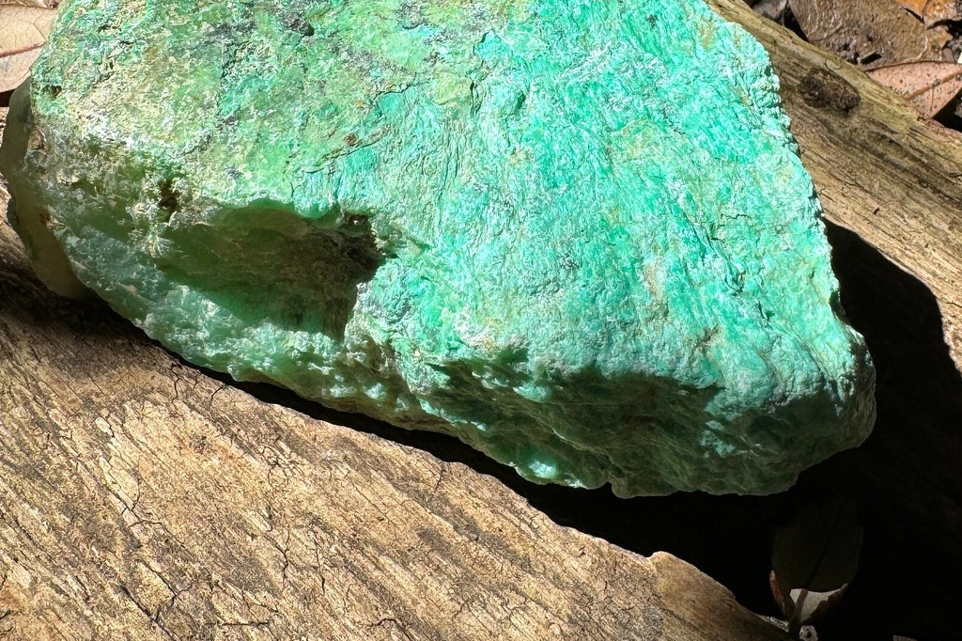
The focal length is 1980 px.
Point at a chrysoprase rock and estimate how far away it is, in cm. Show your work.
Position in the image: (451, 189)
Endpoints: (45, 52), (863, 349)
Apparent size = √((863 − 45)² + (349 − 52)²) = 870 px
Actual size ≈ 17.2 cm
Depth = focal length × actual size ÷ apparent size = 1980 × 17.2 ÷ 870 = 39.1 cm
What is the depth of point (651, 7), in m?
0.41
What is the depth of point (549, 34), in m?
0.40
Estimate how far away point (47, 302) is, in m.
0.44
